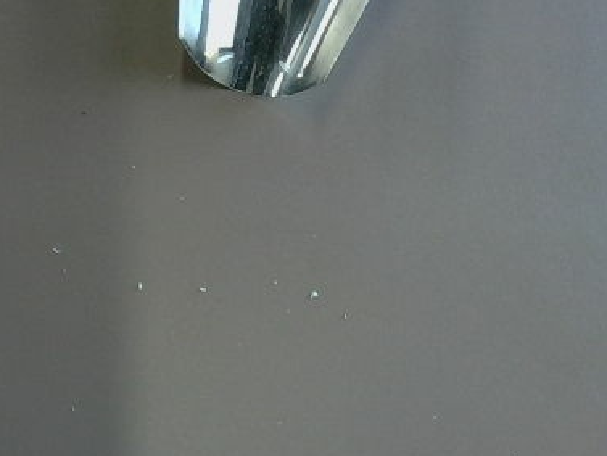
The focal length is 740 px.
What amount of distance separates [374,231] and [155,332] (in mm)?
112

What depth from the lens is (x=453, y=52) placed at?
34.7cm

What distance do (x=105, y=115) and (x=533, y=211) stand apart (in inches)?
7.95

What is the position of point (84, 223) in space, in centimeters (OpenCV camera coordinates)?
(-10.1, -0.2, 33.6)

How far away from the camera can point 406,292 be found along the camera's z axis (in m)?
0.35

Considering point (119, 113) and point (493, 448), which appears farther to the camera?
point (493, 448)

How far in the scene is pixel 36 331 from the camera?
1.104 ft

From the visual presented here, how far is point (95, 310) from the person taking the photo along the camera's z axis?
0.34m

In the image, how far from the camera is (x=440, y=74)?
34.7cm

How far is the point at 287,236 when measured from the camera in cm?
34.5

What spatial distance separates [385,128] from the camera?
0.35m

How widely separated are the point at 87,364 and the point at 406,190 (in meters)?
0.17

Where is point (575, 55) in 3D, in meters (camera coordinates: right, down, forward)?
(0.123, -0.079, 0.353)

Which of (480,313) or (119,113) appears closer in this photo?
(119,113)

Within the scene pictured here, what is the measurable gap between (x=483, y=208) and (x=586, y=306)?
66 millimetres

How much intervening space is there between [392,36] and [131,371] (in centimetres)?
19.6

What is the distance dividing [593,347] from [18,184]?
0.28m

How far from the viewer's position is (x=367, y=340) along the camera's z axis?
0.35m

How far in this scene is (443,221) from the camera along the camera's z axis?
13.85 inches

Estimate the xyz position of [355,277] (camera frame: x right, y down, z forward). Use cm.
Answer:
(2.4, 2.3, 35.0)
